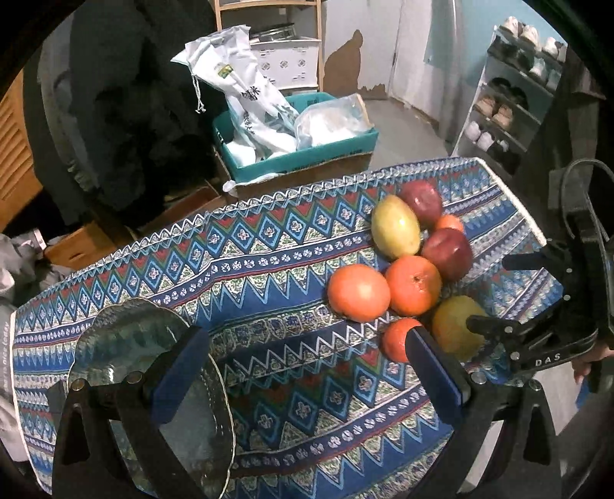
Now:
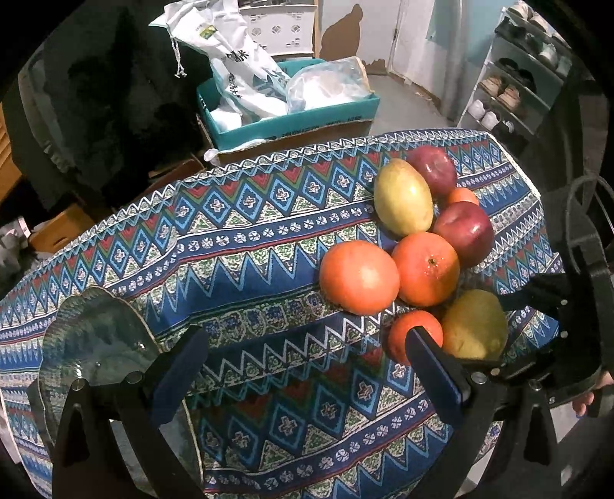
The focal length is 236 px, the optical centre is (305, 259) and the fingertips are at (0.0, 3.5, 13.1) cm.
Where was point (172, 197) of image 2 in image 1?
[202, 225]
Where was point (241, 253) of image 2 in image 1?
[264, 274]
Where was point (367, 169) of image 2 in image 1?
[366, 202]
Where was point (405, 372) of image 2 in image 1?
[398, 369]
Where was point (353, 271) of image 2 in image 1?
[353, 288]
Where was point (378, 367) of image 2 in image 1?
[376, 364]
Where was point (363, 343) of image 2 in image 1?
[363, 345]
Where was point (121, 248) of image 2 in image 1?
[155, 267]
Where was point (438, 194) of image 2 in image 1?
[426, 223]
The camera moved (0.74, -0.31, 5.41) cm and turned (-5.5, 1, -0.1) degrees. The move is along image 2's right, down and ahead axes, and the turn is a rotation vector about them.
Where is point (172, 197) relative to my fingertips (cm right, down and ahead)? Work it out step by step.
Same point in image 1: (202, 225)
Lens distortion: too large to triangulate
Depth ~ 23.1 cm
Right of the camera ~ -15.1 cm
Down from the camera ~ -7.1 cm
Offset = (right, down, depth) - fingertips = (-15.1, -7.1, 23.1) - (0.0, 3.5, 13.1) = (-15.1, -10.6, 10.0) cm
Would closing now pinch that exact spot? no
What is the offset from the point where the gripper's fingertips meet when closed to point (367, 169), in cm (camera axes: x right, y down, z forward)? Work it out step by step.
Same point in image 1: (366, 202)
Lens distortion: small
Without the rotation = (366, 202) rotated by (5.5, -1, 0.1) degrees = (363, 178)
Disparity in y = 178 - 169 = 9 px, too small to triangulate
Depth ~ 26.6 cm
Right of the camera ~ 7.6 cm
Down from the camera ~ -11.0 cm
Offset = (right, down, depth) - fingertips = (7.6, -11.0, 26.6) - (0.0, 3.5, 13.1) = (7.6, -14.5, 13.5) cm
Would closing now pinch that exact spot? no
